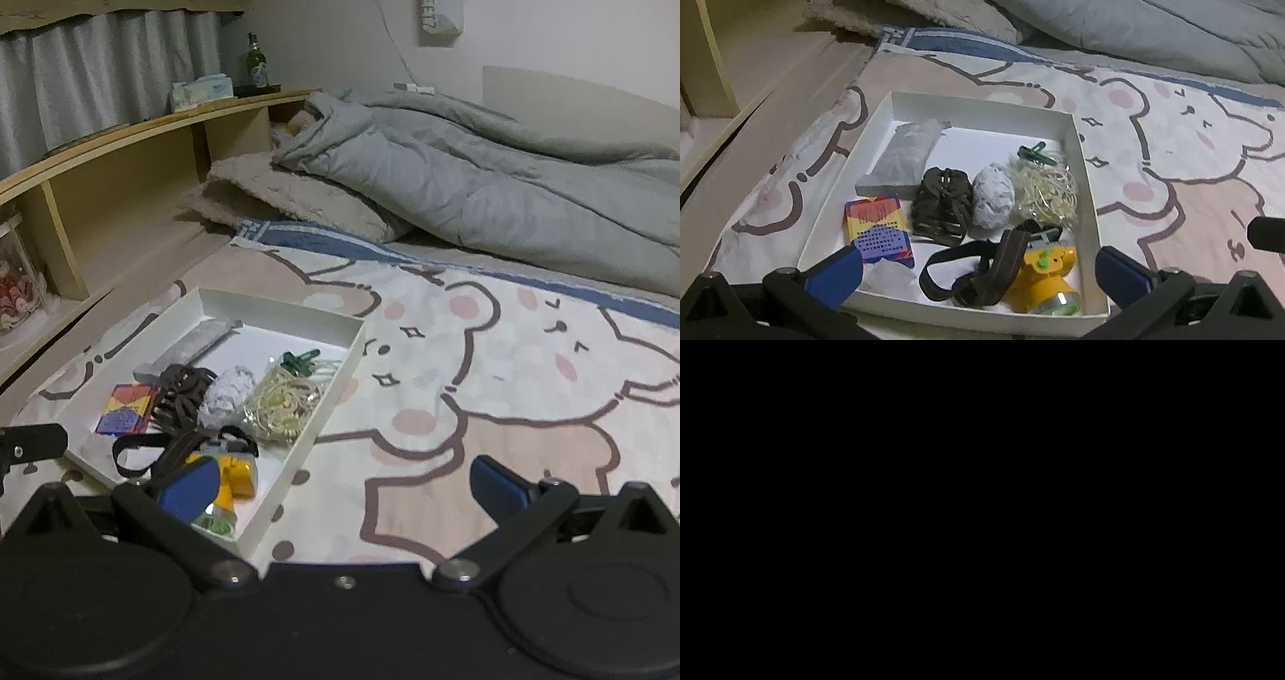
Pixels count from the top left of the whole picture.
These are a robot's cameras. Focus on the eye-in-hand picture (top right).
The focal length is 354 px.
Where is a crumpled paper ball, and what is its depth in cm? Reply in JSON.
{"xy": [994, 203], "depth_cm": 35.9}
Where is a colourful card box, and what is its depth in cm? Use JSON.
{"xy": [878, 232], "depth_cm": 34.4}
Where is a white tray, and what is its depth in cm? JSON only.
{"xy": [980, 323], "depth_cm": 27.6}
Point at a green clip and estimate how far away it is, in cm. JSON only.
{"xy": [1034, 154], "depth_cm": 44.5}
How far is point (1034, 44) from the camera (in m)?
0.841
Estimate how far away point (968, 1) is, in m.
0.710
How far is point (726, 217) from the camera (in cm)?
36.6
